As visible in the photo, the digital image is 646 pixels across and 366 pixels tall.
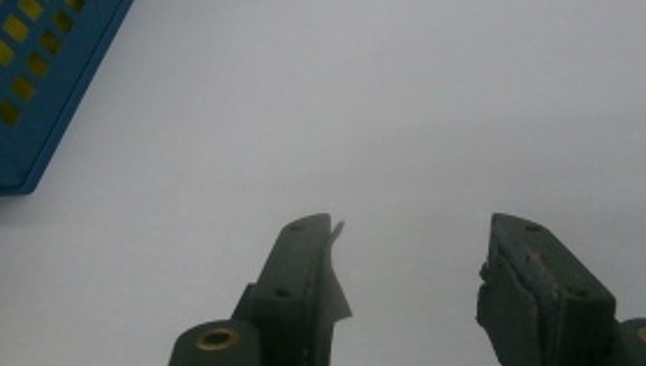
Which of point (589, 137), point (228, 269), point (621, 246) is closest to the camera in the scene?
point (621, 246)

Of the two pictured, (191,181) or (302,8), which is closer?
(191,181)

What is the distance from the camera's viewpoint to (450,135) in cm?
20.1

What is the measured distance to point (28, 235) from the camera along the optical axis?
269mm

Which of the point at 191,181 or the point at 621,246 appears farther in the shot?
the point at 191,181

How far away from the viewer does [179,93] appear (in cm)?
28.6

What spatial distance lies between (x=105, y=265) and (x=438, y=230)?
6.01 inches

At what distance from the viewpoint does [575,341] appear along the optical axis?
6.7 cm

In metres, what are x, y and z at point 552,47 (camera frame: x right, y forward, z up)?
(0.095, 0.205, 0.056)

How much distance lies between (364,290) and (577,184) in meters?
0.083

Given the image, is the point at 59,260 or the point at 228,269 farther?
the point at 59,260

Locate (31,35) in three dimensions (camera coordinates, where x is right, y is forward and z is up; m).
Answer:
(-0.160, 0.298, 0.080)

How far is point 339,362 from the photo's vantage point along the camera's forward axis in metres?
0.167

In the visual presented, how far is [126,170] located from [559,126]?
0.206m

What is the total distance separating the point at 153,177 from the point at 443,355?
0.549 ft

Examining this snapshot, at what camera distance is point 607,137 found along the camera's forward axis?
0.570 feet

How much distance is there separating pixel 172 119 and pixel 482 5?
0.166m

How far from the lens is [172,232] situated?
230 mm

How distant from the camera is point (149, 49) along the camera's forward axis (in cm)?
32.2

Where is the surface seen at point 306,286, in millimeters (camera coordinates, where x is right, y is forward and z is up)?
(-2, 77, -16)

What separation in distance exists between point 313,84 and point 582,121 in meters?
0.123

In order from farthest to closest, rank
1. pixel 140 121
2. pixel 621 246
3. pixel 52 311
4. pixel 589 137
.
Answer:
pixel 140 121 → pixel 52 311 → pixel 589 137 → pixel 621 246

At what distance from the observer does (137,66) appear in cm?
31.8
